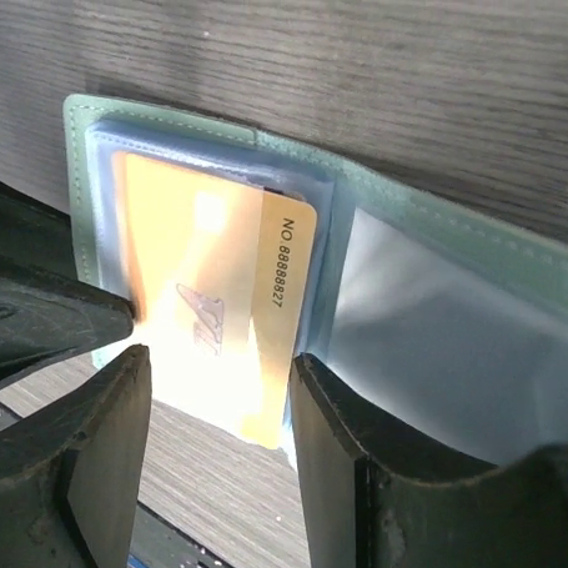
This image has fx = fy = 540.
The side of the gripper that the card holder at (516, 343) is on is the right.
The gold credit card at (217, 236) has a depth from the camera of 139 mm.
